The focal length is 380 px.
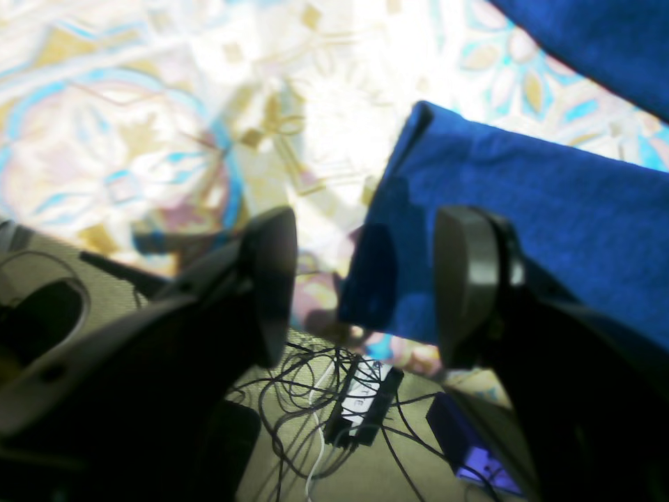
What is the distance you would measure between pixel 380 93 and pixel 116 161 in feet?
0.352

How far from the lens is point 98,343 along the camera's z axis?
65 millimetres

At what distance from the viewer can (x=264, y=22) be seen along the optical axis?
0.502ft

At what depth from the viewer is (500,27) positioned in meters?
0.158

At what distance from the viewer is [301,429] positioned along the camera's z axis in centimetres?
97.0

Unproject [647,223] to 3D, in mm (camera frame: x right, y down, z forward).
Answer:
(153, -14, 168)

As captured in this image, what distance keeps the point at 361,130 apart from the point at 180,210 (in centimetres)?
8.0

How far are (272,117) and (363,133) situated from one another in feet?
0.123

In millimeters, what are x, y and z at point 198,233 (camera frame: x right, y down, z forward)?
(-54, -7, 160)

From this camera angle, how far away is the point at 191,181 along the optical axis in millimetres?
158

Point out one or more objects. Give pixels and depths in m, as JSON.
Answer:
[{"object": "power strip", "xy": [360, 399], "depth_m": 0.953}]

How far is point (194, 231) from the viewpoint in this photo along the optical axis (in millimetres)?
159

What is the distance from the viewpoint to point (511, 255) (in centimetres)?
8.0

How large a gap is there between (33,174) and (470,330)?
167mm

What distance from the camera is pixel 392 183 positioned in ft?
0.529
